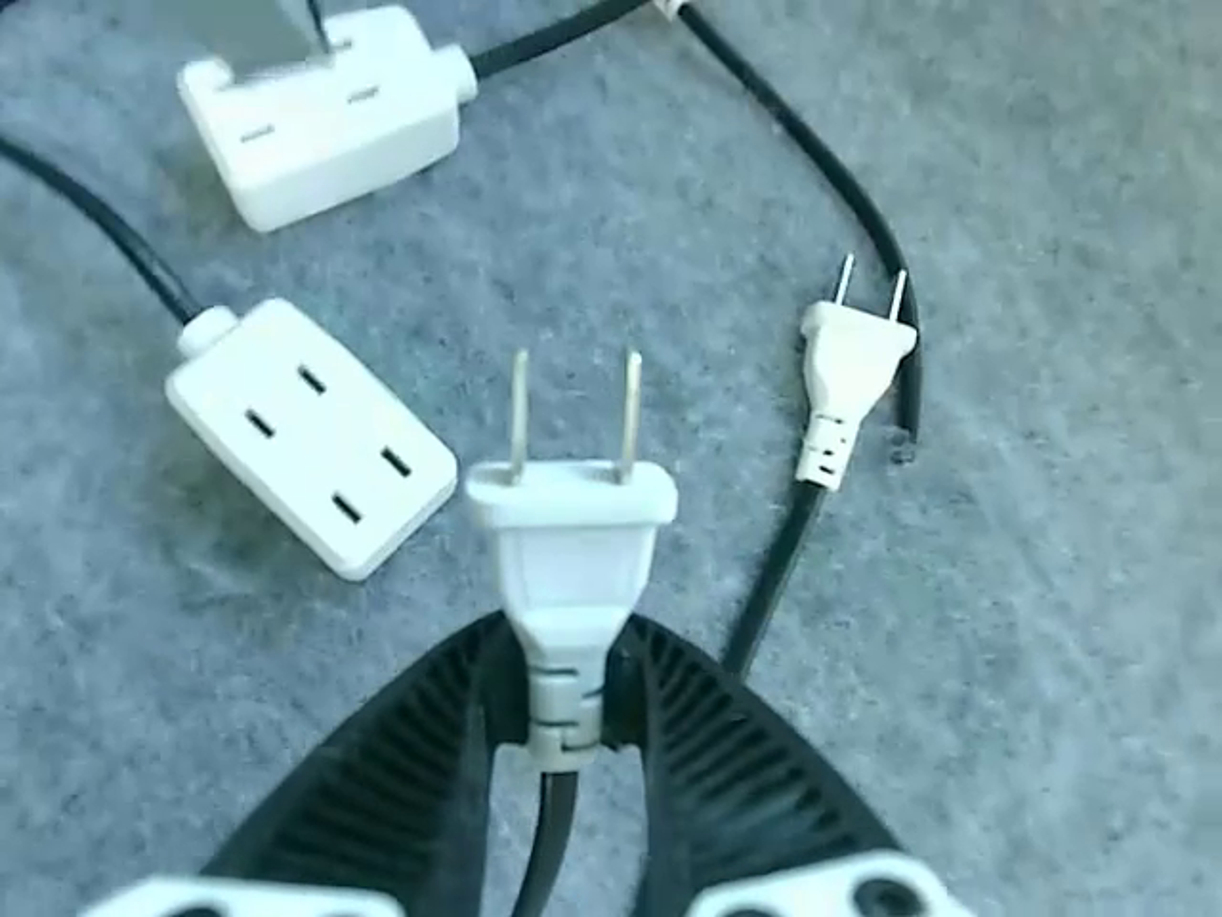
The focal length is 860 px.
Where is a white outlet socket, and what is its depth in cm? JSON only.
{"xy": [317, 436], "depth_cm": 15.7}
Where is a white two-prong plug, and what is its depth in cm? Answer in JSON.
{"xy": [568, 526], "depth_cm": 10.6}
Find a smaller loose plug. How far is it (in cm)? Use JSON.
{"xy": [848, 362], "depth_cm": 18.7}
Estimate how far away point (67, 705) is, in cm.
15.9
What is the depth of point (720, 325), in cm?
19.4
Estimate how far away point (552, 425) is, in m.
0.183
